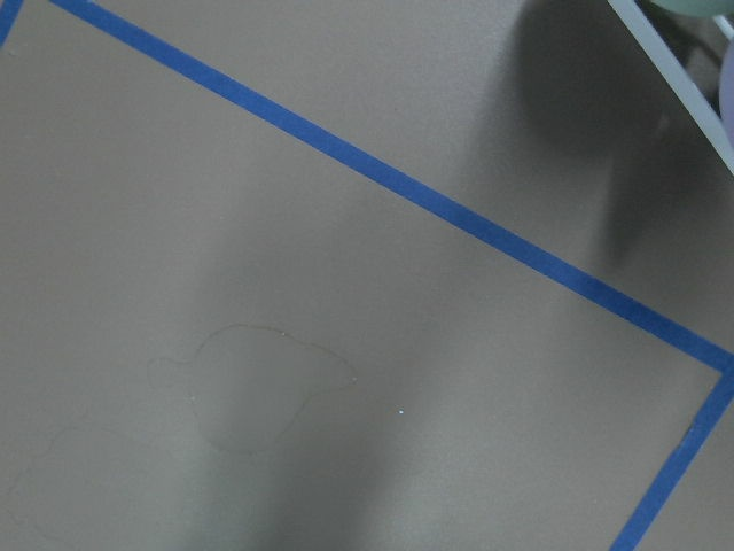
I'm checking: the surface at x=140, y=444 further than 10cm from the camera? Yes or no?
Yes
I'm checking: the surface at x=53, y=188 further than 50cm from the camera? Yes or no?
No
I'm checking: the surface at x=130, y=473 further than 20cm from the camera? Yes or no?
Yes
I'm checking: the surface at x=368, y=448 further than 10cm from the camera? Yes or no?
Yes
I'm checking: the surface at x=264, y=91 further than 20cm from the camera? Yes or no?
Yes
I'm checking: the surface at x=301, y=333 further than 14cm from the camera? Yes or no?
Yes
